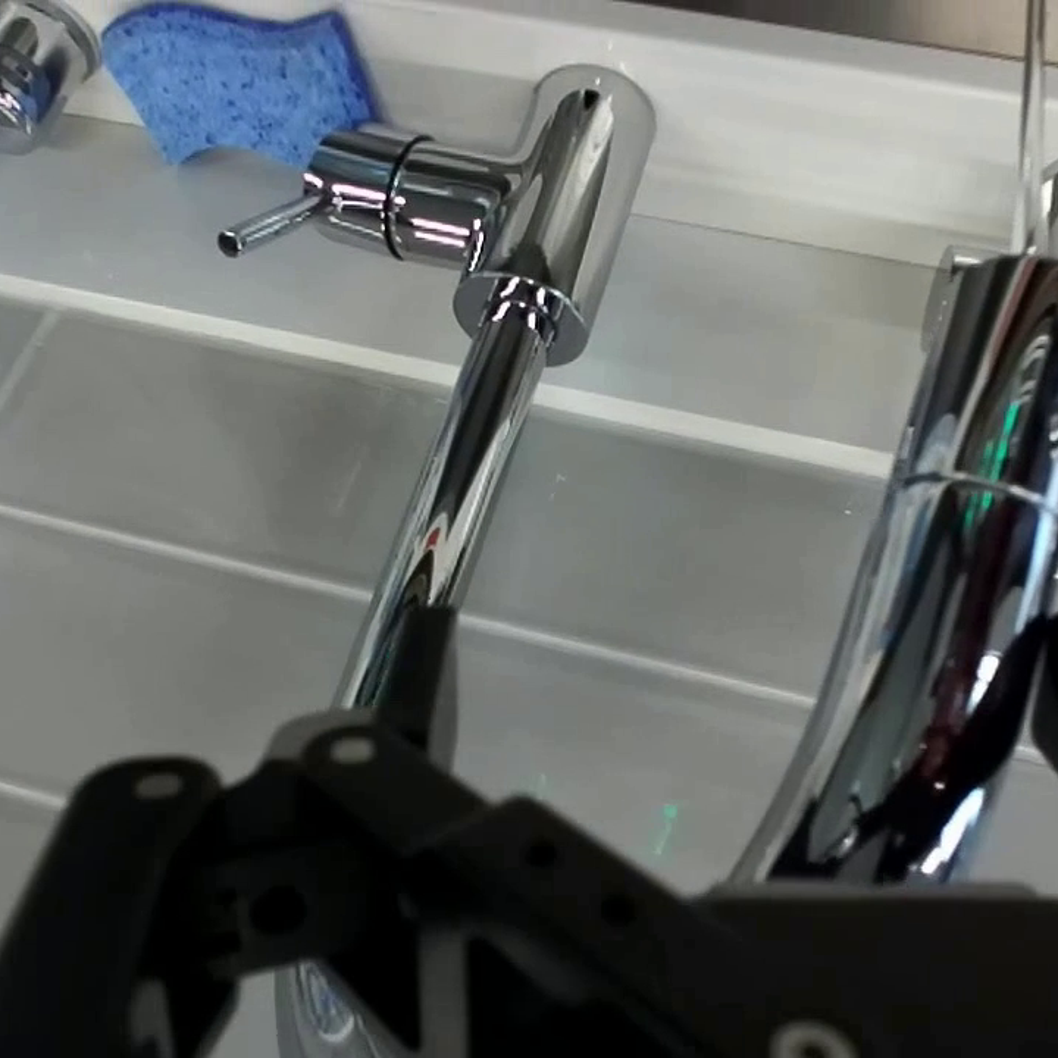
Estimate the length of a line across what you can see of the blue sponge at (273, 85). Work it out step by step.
Physical size ≈ 11.0 cm
Edge pixels: (118, 82), (369, 88)
Apparent size = √((369 − 118)² + (88 − 82)²) = 251 px
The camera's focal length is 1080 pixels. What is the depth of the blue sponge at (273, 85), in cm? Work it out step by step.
Distance from the camera = focal length × physical size ÷ apparent size = 1080 × 11.0 ÷ 251 = 47.3 cm
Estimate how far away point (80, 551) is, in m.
0.430
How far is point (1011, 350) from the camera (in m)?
0.164
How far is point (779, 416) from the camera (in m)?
0.442
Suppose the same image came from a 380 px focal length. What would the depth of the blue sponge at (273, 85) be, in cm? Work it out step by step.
Distance from the camera = focal length × physical size ÷ apparent size = 380 × 11.0 ÷ 251 = 16.7 cm
